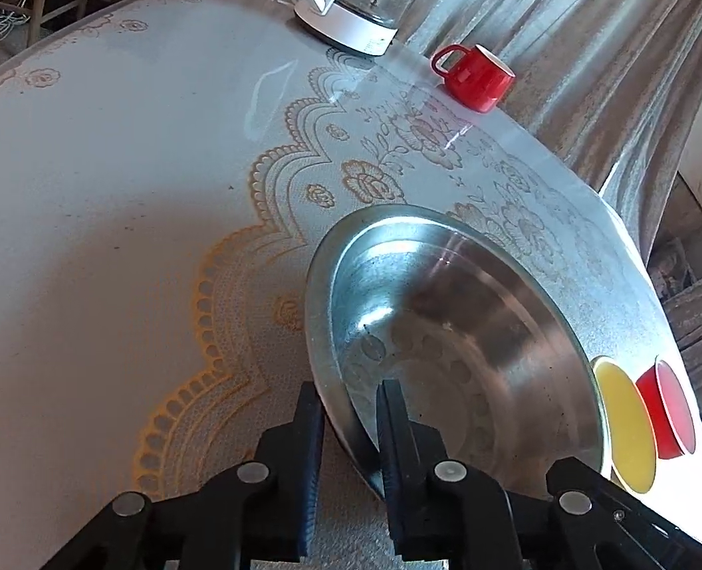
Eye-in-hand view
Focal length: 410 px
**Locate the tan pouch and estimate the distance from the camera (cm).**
The camera can't see the tan pouch from here.

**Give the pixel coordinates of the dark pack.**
I'd need a view that shows the dark pack, and this one doesn't.

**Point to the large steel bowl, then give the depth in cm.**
[458, 340], 21.8 cm

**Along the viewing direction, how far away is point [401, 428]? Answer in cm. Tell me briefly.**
The camera is 10.1 cm from point [401, 428].

